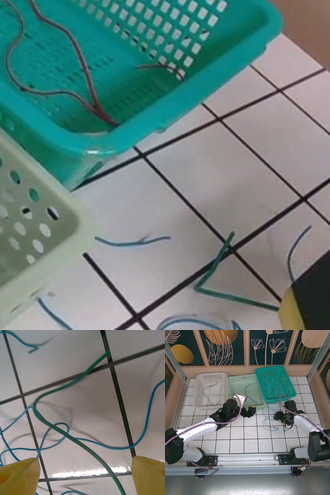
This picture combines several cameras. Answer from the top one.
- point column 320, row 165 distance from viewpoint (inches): 21
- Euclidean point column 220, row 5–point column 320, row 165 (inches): 7
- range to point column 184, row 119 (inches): 20
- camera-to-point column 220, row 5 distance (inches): 19
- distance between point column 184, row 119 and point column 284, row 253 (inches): 6
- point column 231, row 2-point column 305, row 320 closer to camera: point column 305, row 320
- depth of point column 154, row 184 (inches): 17
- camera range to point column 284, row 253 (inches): 17
